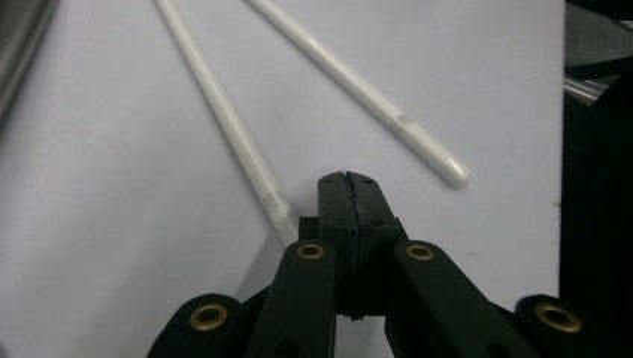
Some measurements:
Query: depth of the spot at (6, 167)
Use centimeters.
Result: 10.6cm.
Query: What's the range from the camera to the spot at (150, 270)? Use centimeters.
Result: 9.8cm.
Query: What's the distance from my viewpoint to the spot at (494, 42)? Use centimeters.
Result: 16.8cm.
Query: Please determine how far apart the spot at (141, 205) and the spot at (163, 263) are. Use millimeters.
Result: 22mm.
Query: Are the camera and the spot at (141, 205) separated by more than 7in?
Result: No.
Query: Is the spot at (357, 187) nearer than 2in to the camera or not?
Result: No.
